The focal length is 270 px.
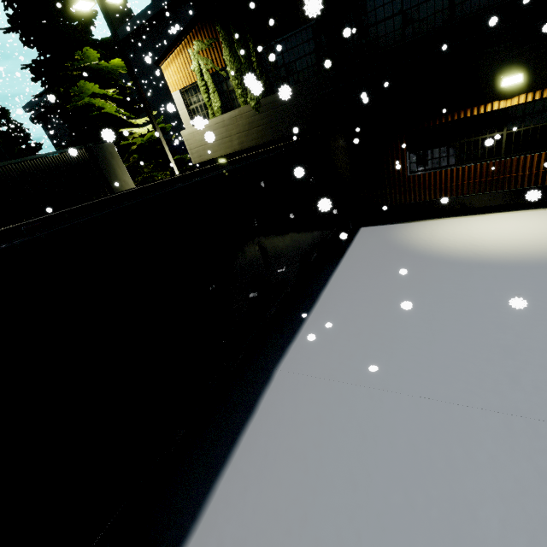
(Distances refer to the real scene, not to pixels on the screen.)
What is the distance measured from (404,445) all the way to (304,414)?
4.74ft

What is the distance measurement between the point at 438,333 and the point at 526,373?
52.4 inches

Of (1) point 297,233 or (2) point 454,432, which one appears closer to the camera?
(2) point 454,432

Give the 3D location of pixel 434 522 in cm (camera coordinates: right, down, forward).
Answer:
(171, 265, 291)

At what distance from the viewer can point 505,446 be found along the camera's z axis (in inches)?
130

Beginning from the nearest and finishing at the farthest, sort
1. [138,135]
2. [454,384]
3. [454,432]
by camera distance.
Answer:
1. [454,432]
2. [454,384]
3. [138,135]

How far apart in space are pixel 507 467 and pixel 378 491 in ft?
4.82

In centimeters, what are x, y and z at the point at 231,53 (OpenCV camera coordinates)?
(-158, -824, 1023)

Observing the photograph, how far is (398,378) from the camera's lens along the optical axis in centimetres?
447

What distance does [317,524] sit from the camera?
10.4 feet

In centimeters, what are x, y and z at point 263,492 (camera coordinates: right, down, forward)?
(-13, 288, 360)

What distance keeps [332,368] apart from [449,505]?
233cm

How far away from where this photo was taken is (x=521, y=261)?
257 inches

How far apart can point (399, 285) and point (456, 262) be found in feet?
5.91

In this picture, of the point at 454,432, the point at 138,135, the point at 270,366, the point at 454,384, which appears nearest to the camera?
the point at 454,432

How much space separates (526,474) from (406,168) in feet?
30.9

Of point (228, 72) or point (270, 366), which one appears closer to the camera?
point (270, 366)

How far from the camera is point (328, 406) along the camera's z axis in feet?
14.4

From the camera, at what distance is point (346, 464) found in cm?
360

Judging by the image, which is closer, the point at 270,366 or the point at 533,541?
the point at 533,541

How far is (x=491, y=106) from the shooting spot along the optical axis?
26.8 feet

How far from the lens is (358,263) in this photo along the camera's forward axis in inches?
340

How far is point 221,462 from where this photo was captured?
13.5 ft
